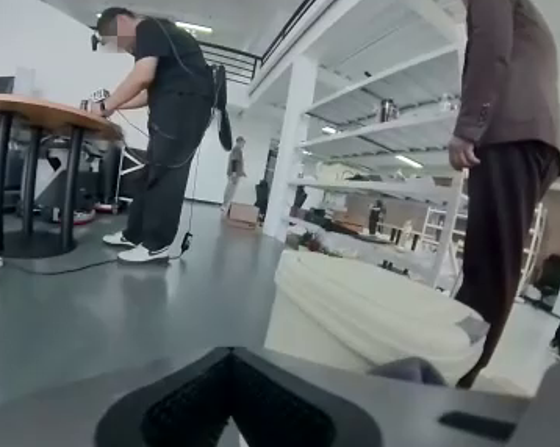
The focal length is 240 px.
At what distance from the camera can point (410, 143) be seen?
6.057 feet

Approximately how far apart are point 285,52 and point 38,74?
362.3 cm

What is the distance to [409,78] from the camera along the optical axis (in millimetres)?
1566

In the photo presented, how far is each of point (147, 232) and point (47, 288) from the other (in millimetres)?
584

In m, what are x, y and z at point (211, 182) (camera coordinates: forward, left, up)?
(5.602, 1.651, 1.041)

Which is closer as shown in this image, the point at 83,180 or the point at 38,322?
the point at 38,322

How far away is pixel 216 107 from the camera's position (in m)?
1.225

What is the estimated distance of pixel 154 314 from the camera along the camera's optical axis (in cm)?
74.4

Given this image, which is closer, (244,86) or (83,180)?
(83,180)

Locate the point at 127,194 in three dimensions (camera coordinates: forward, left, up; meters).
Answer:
(2.238, 1.663, 0.338)

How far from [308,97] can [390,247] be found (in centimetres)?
208.1

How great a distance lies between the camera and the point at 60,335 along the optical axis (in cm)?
45.0

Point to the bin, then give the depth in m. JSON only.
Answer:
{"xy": [371, 313], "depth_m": 0.223}

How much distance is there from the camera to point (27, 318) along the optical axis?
0.433 metres

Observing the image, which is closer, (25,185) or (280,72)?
(25,185)

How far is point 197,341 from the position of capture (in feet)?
2.238

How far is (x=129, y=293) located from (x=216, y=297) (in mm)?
395

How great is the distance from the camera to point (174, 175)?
1.130 m
